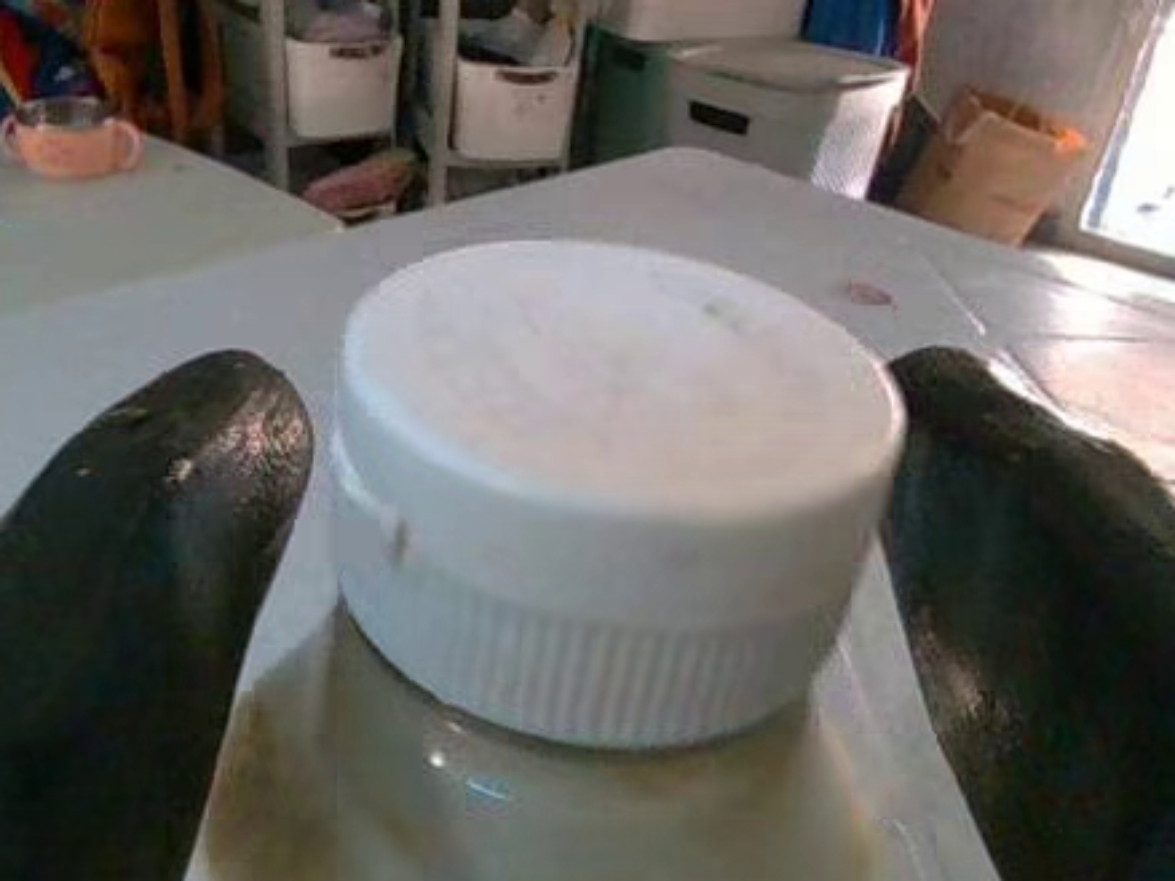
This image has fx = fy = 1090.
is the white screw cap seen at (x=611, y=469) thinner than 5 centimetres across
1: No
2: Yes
2
